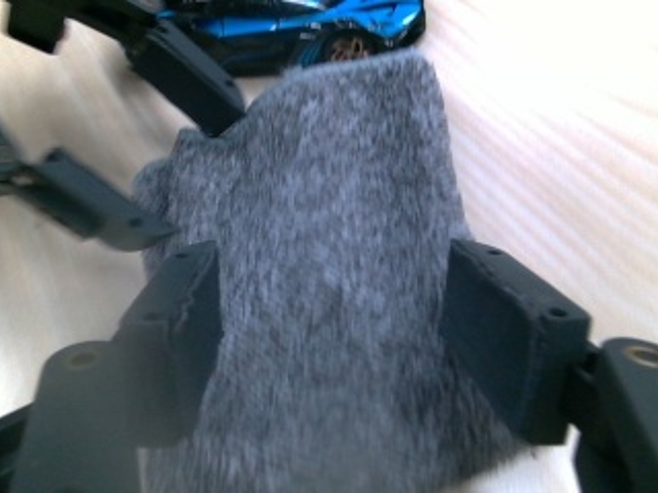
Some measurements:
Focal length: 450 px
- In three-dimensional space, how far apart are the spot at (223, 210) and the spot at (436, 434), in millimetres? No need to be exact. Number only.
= 92
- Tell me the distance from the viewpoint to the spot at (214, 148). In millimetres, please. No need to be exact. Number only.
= 162
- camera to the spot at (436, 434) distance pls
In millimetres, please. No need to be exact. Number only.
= 98
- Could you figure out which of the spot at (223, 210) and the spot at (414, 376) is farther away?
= spot at (223, 210)
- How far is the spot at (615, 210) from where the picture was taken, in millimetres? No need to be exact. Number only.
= 162
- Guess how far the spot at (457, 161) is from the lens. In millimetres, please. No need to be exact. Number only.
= 178
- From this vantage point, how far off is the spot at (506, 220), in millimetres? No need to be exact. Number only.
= 164
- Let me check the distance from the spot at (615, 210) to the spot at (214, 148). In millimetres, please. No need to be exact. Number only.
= 143
